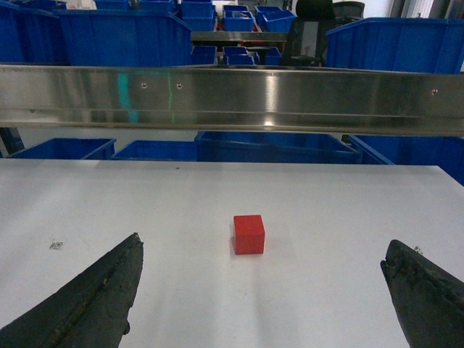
- Measured side to side, is the magnetic block at 248,233 larger than 70 mm? Return a boolean.
- false
- Depth estimate for the white tabletop at 348,218, please. Tell me briefly.
- Estimated at 435 mm.
